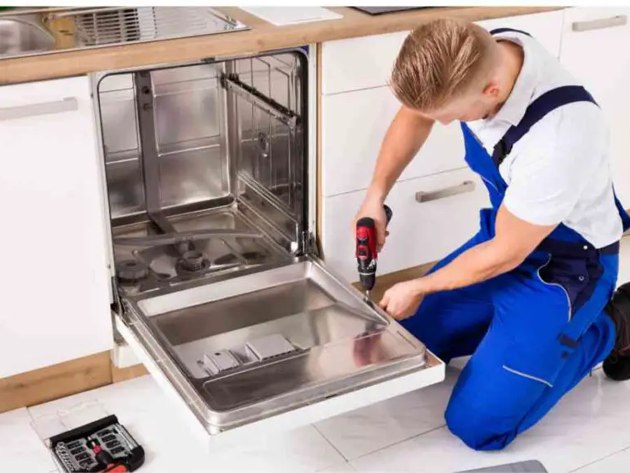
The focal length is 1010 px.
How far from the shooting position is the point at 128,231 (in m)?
2.55

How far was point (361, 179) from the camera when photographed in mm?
2316

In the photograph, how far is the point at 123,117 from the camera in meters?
2.51

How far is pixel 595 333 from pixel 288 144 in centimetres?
82

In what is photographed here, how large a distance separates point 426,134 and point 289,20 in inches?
15.2

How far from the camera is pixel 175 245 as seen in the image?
2487 mm

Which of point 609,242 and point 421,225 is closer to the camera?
point 609,242

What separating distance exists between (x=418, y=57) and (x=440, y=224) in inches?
33.1

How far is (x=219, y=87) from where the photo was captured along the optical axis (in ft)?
8.51

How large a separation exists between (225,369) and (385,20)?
2.68 feet

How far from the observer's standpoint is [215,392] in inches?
71.3

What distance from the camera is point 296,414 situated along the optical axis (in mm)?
1773

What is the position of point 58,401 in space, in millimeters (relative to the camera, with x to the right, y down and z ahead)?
(-563, 361, 2245)

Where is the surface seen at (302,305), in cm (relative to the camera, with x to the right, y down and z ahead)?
(-3, 15, 223)

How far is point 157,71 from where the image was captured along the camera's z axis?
2.48m

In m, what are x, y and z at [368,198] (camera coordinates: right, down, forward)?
(0.12, -0.08, 2.21)

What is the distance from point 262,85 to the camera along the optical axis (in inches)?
95.6

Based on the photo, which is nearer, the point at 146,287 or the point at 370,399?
the point at 370,399

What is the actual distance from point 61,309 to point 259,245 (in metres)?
0.56

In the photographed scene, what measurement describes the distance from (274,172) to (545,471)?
3.23 ft
